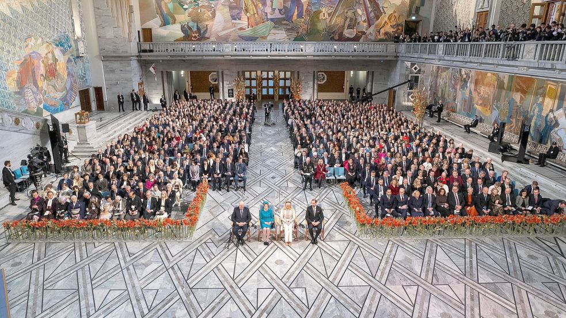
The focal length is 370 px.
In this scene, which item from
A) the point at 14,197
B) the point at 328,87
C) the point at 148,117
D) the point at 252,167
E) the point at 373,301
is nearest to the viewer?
the point at 373,301

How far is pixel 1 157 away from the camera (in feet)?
41.3

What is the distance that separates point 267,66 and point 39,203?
69.4 feet

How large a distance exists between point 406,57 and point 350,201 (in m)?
18.2

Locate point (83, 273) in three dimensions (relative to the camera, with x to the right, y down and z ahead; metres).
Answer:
(-4.19, 2.41, 7.71)

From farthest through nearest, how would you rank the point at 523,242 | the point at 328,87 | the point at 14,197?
the point at 328,87 → the point at 14,197 → the point at 523,242

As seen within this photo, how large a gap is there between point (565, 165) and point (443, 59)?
812 cm

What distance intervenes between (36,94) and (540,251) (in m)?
19.9

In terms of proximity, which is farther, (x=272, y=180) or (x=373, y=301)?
(x=272, y=180)

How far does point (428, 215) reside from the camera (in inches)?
383

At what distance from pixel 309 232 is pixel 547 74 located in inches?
376

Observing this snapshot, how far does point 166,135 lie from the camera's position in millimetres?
15227

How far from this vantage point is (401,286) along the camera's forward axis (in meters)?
7.35

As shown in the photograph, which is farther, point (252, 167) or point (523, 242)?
point (252, 167)

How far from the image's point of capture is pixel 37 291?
23.4ft

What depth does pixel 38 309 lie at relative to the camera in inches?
262

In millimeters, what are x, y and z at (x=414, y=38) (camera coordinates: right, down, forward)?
(8843, -8071, 24594)

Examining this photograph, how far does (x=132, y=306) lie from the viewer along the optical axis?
6.74 m

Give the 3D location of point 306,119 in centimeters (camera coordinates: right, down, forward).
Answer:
(123, -206, 1905)

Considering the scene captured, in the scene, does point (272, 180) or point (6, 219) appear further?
point (272, 180)

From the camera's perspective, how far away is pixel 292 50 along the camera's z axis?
26.5 meters

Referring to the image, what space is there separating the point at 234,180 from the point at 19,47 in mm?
11293

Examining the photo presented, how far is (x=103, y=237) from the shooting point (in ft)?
29.6
